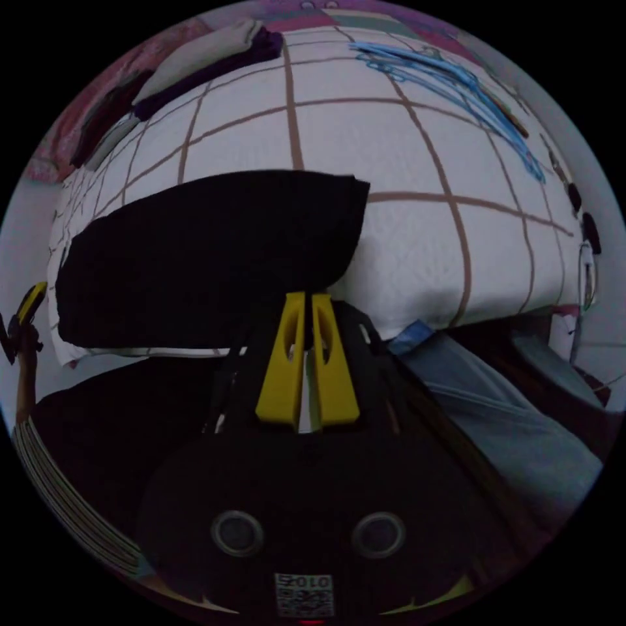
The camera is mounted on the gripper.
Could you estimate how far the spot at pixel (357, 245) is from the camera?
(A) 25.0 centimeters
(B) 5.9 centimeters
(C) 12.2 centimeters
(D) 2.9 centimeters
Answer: (A)
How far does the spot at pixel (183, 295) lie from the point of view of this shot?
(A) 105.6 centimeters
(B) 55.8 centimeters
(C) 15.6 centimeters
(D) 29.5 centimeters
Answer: (D)
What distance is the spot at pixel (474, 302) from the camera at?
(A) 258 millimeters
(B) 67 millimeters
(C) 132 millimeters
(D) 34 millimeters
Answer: (A)
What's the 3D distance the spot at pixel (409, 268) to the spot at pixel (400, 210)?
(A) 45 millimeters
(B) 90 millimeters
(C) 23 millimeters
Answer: (B)
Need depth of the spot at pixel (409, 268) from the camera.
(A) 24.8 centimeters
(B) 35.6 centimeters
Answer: (A)
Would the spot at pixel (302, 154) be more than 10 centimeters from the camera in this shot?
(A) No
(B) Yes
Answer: (B)
